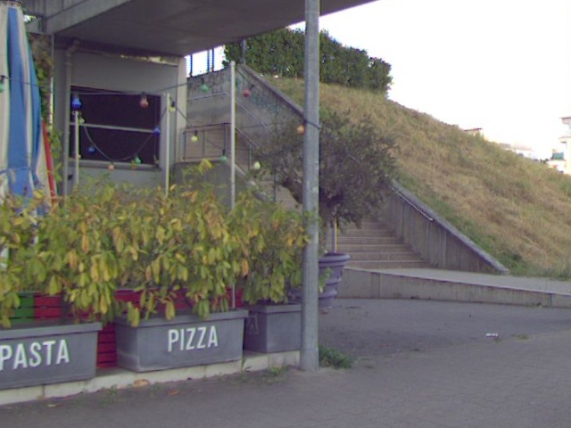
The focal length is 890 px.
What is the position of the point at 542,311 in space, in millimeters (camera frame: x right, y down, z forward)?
(3601, 1315, 12100)

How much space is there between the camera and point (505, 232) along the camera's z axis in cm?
2067

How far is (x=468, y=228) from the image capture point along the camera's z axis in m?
20.1

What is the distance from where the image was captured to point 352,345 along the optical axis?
9.06 metres

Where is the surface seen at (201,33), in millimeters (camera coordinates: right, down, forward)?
(-1928, -4074, 21033)

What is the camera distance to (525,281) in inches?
624

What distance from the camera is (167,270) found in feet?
23.5

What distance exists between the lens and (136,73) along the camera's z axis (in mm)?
22565

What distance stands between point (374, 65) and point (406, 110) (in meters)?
2.13

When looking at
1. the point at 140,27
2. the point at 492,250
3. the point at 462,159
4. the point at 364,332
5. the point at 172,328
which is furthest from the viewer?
the point at 462,159

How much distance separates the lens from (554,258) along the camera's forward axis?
2021 centimetres

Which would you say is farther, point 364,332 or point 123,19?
point 123,19

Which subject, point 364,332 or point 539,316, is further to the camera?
point 539,316

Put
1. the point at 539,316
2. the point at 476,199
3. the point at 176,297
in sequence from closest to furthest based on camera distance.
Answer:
the point at 176,297
the point at 539,316
the point at 476,199

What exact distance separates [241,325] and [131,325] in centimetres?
129

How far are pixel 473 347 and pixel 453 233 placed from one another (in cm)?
1089

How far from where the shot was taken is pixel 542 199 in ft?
84.3

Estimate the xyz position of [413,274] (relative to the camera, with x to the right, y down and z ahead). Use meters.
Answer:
(2.37, 1.05, 16.03)

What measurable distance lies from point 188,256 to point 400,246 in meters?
13.4

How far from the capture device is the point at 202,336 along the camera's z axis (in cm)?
737

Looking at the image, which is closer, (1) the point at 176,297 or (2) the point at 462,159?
(1) the point at 176,297

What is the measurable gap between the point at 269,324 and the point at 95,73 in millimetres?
15224

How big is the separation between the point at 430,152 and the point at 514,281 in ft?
32.8
